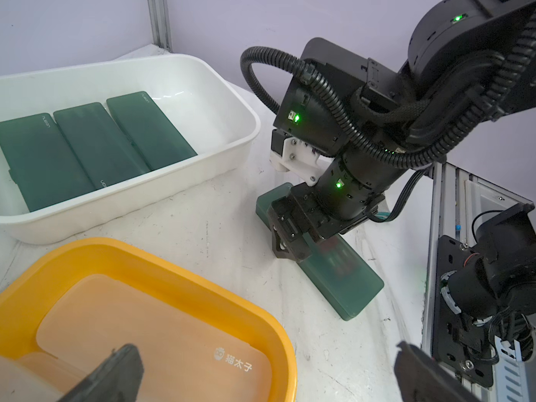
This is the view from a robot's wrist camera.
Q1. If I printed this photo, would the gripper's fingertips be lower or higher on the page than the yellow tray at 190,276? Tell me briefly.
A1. The gripper's fingertips are lower in the photo.

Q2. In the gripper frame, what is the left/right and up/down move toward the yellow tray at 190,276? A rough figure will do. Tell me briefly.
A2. It's 3 inches to the left and 3 inches down.

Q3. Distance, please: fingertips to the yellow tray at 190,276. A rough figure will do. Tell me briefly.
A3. I estimate 7 inches.

